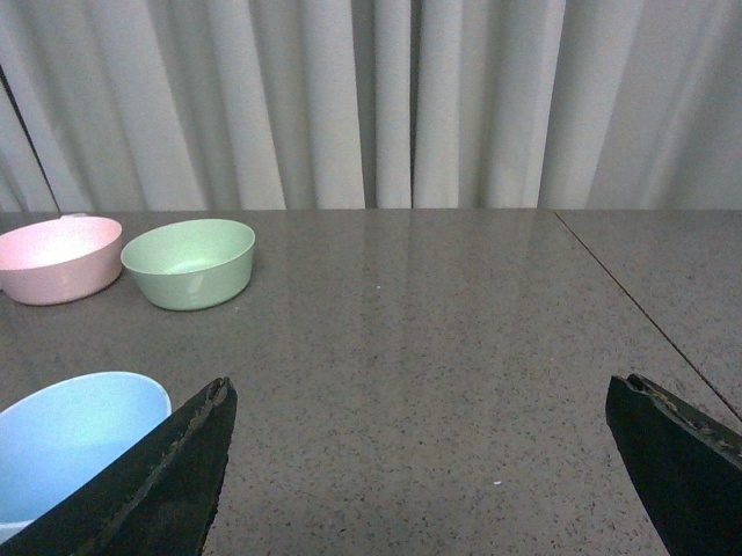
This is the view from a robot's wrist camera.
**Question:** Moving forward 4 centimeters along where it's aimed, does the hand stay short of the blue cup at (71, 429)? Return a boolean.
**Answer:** True

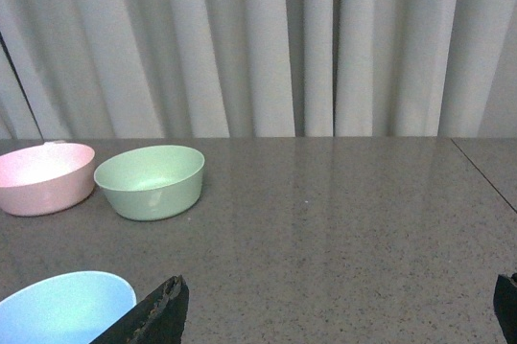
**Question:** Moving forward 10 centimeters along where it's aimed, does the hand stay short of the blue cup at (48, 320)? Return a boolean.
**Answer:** False

